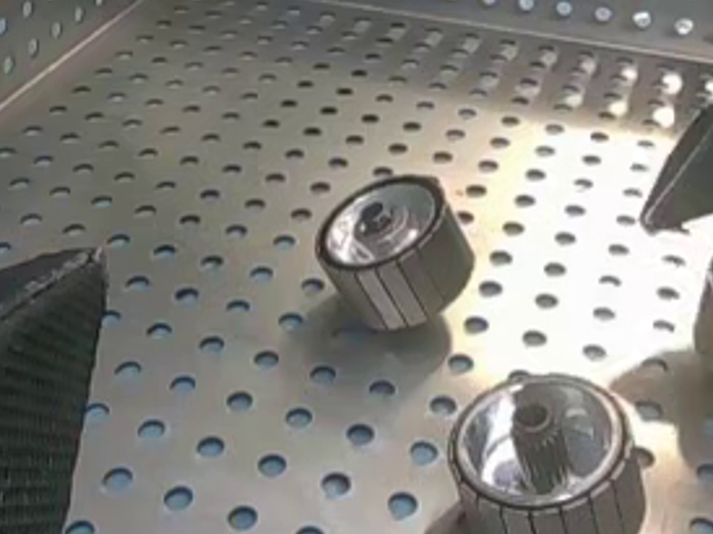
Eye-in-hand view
### pos of the metal roller relative to cam, x right, y up, z backward, in mm
13, -15, -237

